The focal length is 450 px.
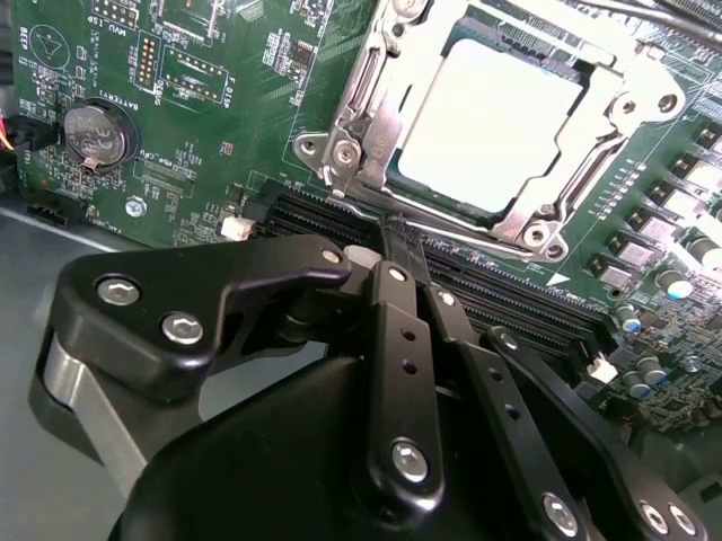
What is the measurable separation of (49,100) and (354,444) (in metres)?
0.15

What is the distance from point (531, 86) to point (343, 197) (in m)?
0.07

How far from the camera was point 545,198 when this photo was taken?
14.3 centimetres

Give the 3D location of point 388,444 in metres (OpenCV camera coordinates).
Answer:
(0.004, 0.026, 0.066)

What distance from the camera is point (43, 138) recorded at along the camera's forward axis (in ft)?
0.48

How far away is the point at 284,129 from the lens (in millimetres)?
145

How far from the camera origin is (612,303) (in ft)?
0.56

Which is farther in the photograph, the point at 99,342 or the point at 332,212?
the point at 332,212

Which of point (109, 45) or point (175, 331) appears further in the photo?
point (109, 45)

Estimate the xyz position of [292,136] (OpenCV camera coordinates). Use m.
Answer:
(-0.022, -0.042, 0.146)

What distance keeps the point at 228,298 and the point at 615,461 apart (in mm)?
82

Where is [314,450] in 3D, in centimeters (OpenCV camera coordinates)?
(-0.7, 2.8, 6.8)

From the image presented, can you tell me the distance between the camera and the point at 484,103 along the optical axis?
0.13 meters

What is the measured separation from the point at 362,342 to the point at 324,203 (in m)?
0.07

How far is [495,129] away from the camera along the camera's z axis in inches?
5.18

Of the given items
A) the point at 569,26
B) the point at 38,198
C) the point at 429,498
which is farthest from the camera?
the point at 38,198

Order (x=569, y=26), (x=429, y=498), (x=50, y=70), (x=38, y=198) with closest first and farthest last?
(x=429, y=498)
(x=569, y=26)
(x=50, y=70)
(x=38, y=198)

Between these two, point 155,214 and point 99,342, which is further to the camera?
point 155,214

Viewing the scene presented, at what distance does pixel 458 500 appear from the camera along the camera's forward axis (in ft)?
0.23

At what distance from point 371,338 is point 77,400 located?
53mm

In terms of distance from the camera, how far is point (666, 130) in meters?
0.14

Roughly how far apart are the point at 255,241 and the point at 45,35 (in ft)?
0.33

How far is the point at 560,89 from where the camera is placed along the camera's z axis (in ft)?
0.41
